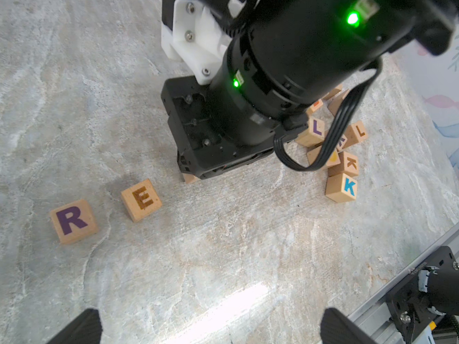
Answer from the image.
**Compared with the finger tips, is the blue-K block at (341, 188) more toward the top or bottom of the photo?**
Top.

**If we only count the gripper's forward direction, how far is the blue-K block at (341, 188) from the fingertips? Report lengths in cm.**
23 cm.

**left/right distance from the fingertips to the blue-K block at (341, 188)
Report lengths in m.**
0.19 m to the right.

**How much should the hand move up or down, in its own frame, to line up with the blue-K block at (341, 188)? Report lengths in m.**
0.07 m down.

